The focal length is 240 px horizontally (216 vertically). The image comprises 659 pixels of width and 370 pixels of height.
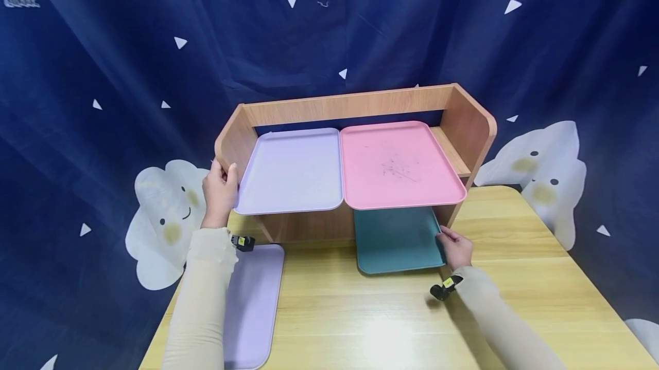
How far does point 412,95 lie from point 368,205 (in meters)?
0.31

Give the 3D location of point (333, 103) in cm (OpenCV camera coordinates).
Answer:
(0.3, -20.9, 56.1)

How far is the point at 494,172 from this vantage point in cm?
75.0

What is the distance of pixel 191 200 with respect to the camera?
71.4 centimetres

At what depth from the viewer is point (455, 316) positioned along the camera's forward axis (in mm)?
523

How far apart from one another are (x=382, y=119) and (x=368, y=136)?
0.198 ft

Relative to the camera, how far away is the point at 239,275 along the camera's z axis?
642mm

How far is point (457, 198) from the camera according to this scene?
435 millimetres

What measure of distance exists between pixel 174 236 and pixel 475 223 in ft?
2.72

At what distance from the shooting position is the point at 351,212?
28.63 inches

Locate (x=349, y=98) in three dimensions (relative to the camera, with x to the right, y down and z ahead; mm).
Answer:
(40, -221, 552)

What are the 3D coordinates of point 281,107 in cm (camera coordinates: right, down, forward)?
(-11.7, -20.1, 56.6)

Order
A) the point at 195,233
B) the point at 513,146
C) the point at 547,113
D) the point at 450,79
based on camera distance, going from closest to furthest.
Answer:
the point at 195,233 → the point at 450,79 → the point at 547,113 → the point at 513,146

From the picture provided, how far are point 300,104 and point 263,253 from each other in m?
0.46

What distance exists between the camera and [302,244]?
0.68 metres

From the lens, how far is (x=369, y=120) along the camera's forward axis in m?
0.62

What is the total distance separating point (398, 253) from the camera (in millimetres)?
607

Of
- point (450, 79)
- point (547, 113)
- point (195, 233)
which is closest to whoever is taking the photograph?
point (195, 233)

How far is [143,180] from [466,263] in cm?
75.7

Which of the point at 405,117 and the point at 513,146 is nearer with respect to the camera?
the point at 405,117

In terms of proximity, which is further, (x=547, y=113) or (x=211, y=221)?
(x=547, y=113)

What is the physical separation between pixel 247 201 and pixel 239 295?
0.982 feet

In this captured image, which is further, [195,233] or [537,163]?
[537,163]
